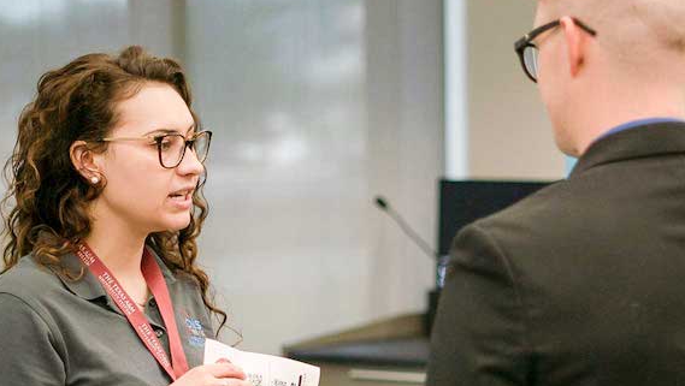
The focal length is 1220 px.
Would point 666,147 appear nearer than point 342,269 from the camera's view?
Yes

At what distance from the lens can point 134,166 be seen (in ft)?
6.17

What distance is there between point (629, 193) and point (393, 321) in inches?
129

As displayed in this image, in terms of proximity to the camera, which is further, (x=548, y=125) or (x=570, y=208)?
(x=548, y=125)

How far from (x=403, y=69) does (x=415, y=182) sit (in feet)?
1.40

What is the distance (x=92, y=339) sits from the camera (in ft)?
5.72

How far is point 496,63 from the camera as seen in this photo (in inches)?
190

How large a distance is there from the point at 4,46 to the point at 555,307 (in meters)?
2.42

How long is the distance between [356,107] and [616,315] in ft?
10.7

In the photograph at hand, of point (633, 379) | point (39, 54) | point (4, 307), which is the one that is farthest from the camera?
point (39, 54)

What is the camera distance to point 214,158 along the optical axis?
12.9ft

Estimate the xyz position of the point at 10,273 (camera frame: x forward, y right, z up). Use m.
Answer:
(1.77, -0.48, -0.12)

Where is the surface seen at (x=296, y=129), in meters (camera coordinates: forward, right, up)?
(4.19, -0.16, 0.22)

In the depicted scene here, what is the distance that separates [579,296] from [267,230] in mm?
2951

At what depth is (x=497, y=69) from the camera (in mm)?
4821

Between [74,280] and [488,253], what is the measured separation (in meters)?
0.81

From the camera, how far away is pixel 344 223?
14.4ft

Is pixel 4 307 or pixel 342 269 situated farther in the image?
pixel 342 269

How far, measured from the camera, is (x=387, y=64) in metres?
4.54

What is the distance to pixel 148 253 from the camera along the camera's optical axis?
2003 mm

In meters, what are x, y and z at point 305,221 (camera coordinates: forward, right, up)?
(4.23, -0.13, -0.10)

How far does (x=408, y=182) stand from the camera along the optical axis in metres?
4.59

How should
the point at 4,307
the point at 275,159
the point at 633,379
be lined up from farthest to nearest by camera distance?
the point at 275,159 → the point at 4,307 → the point at 633,379
